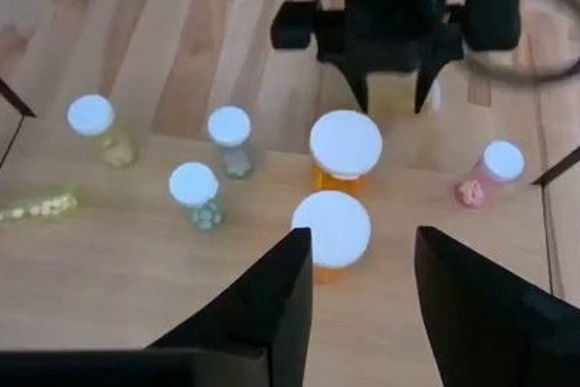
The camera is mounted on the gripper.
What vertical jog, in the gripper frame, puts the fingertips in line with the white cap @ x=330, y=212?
In the gripper's frame, the vertical correction needed to align with the white cap @ x=330, y=212 is 5.9 centimeters down.
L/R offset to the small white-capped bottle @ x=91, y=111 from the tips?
Close to 15.8 centimeters left.
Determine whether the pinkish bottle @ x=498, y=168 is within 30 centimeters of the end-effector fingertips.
Yes
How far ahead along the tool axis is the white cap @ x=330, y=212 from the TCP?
I'd say 14.5 centimeters.
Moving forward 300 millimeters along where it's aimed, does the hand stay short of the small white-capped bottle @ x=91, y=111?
No
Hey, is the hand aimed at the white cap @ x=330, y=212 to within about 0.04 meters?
No
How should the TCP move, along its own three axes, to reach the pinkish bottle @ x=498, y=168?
Move 9.7 centimeters right, 4.5 centimeters down and 18.0 centimeters forward.
